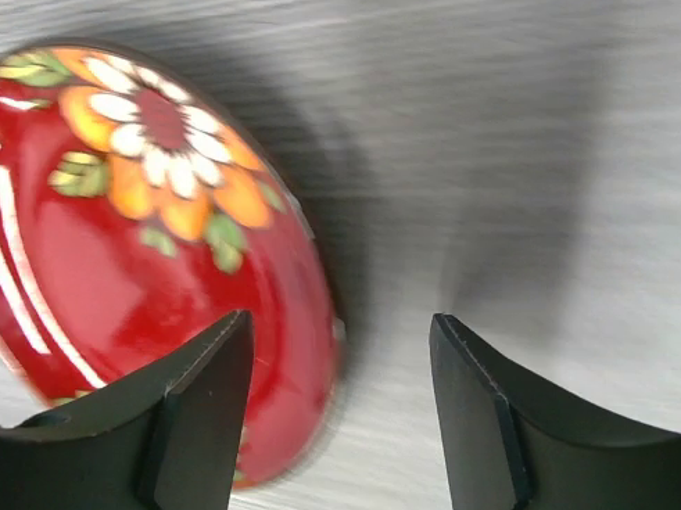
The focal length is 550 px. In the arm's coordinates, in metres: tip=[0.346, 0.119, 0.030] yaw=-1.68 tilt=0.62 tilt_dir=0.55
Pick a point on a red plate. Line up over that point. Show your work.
Red plate: pixel (114, 216)
Where the gripper would land: (360, 300)
Offset right in the image ~ -0.082 m
Offset up in the image ~ 0.018 m
Image right, in the arm's axes = (cos(yaw), sin(yaw)) = (cos(-1.68), sin(-1.68)) = (-0.109, -0.994)
Image up, in the arm's axes = (-sin(yaw), cos(yaw)) = (0.994, -0.109)
Move = offset right * image right + offset up * image up = -0.082 * (-0.109, -0.994) + 0.018 * (0.994, -0.109) = (0.027, 0.080) m
Target = tip + move = (0.346, 0.119) + (0.027, 0.080) = (0.373, 0.199) m
Length of the move = sqrt(0.027**2 + 0.080**2) = 0.084 m
Lined up before moving (within 0.02 m)? 0.084 >= 0.02, so no
